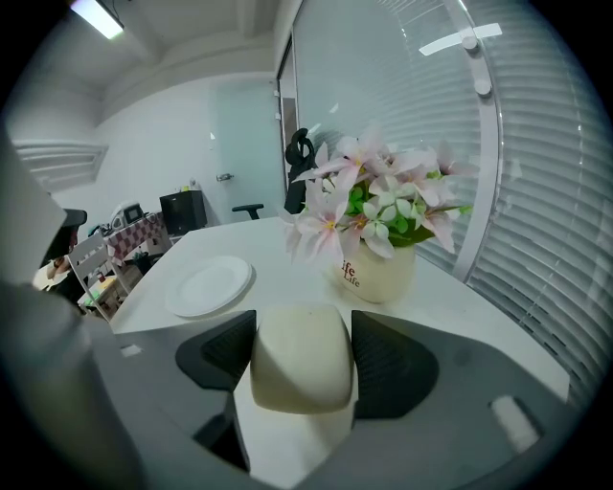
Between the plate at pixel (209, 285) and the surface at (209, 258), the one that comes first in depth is the plate at pixel (209, 285).
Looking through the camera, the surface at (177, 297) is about 18 cm away.
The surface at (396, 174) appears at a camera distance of 9 cm.
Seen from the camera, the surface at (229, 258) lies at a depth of 28 cm.
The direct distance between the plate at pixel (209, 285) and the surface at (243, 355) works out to 19 cm.
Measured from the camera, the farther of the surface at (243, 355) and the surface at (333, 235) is the surface at (333, 235).
